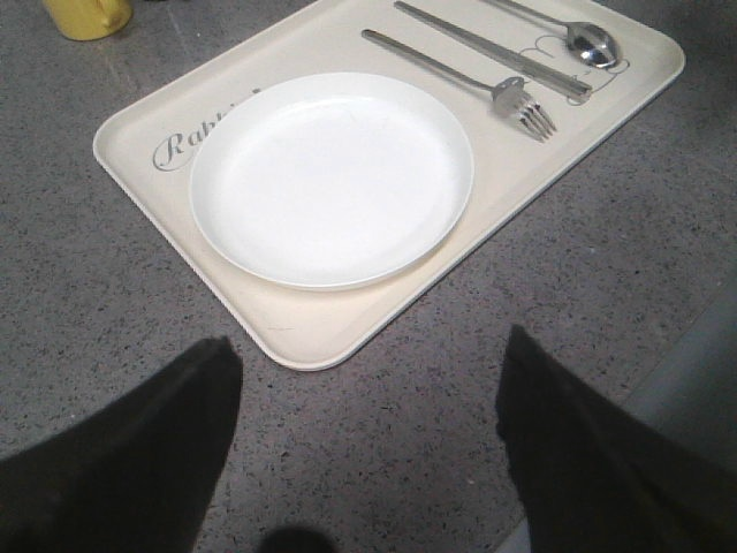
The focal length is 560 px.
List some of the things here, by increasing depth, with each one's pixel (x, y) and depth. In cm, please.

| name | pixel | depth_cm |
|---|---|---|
| white plate | [339, 180] | 38.0 |
| silver fork | [509, 99] | 40.2 |
| cream tray | [149, 146] | 41.5 |
| silver knife | [578, 91] | 41.6 |
| silver spoon | [593, 45] | 43.3 |

